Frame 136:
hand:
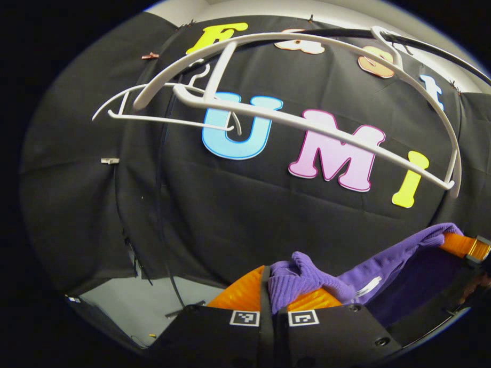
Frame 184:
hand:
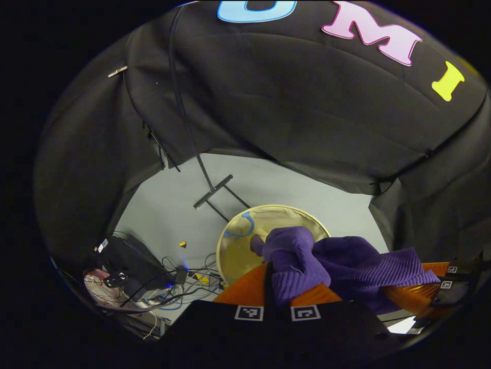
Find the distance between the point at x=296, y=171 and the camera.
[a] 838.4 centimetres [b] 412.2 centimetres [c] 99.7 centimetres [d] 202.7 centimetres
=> [c]
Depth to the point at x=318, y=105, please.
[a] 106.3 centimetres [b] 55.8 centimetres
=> [b]
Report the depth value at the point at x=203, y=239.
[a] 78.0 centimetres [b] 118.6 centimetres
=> [a]
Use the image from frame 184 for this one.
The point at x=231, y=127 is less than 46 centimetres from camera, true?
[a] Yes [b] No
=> [b]
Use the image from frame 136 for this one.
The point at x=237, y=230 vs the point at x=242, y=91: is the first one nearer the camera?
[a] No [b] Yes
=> [a]
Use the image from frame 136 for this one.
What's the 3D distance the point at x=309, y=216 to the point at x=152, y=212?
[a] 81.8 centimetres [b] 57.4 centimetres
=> [a]
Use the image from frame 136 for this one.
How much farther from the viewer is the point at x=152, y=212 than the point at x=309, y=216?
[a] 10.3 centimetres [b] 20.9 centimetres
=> [b]
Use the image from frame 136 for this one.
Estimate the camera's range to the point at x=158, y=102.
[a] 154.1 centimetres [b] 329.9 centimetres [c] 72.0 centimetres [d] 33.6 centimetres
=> [c]
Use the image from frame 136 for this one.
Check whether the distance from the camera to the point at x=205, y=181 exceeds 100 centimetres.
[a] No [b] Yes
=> [a]
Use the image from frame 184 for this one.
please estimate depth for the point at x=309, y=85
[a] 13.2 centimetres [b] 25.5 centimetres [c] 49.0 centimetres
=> [c]
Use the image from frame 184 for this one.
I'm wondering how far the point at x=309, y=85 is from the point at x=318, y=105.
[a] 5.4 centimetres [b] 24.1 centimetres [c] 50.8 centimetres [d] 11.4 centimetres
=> [d]
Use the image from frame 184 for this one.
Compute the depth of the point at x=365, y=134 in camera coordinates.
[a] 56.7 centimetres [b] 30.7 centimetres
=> [a]
